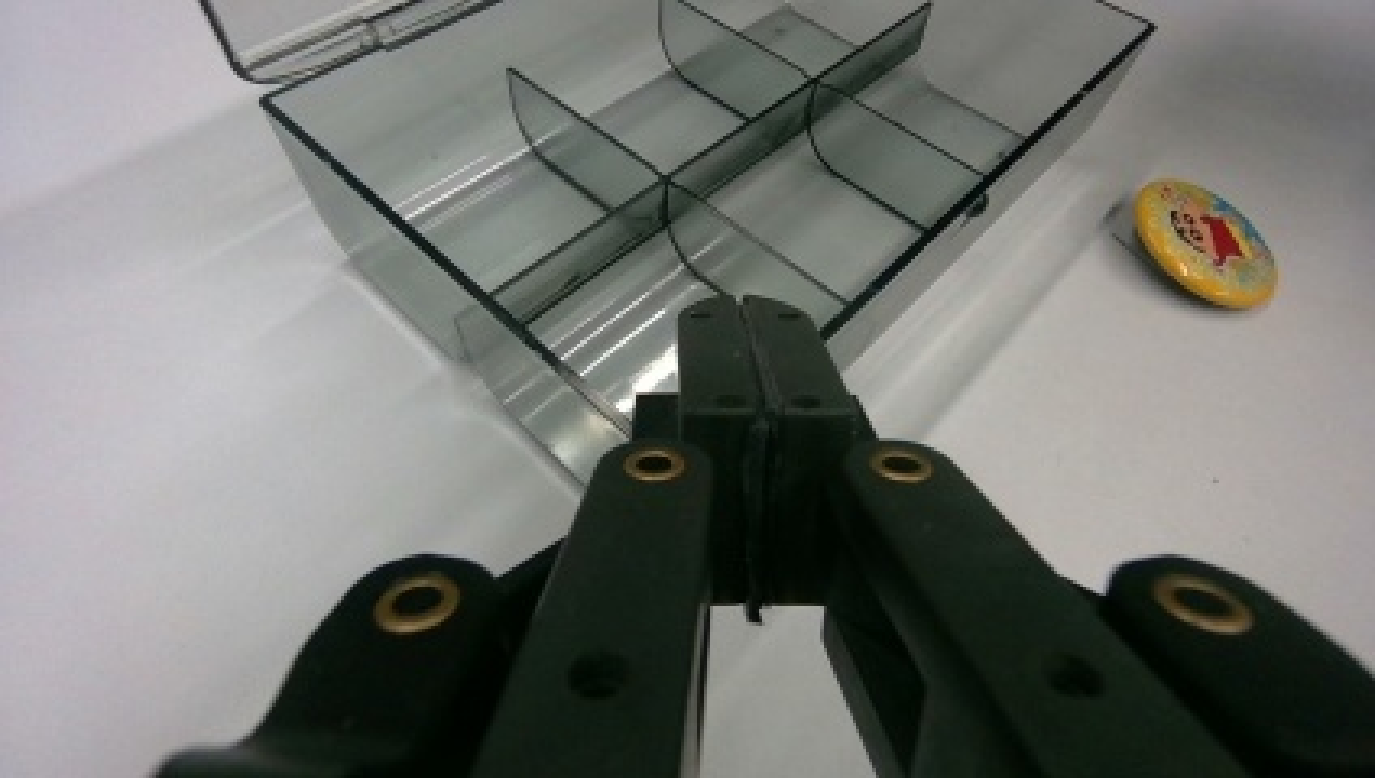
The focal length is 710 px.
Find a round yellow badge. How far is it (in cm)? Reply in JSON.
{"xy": [1204, 244], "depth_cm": 19.1}
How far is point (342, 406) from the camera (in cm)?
16.0
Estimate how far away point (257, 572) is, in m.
0.139
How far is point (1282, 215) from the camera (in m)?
0.214
